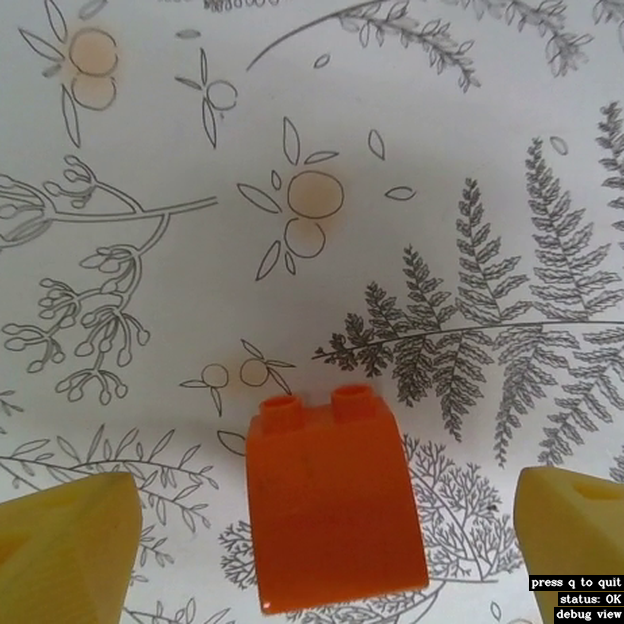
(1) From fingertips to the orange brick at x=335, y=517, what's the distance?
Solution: Right now, the orange brick at x=335, y=517 is 8 millimeters from the gripper tips.
